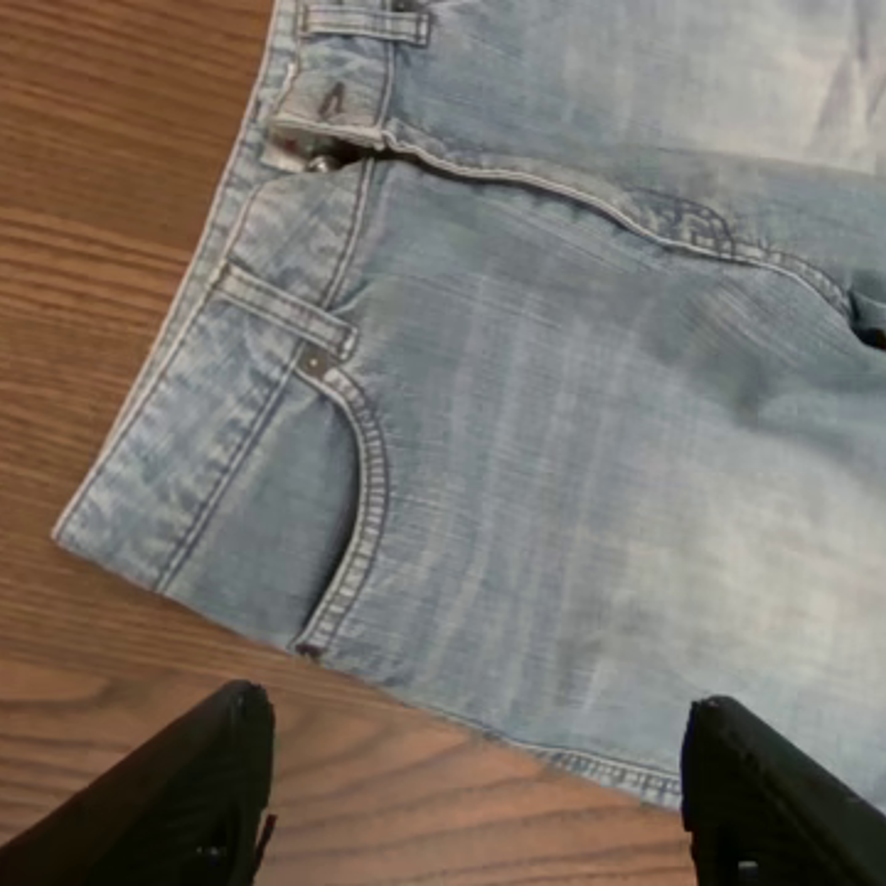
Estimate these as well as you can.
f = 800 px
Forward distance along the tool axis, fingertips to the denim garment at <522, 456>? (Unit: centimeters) Around 21.9 cm forward.
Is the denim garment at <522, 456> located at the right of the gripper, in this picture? Yes.
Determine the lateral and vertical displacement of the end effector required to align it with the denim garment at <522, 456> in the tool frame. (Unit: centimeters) Go 1.6 cm right and 7.5 cm down.
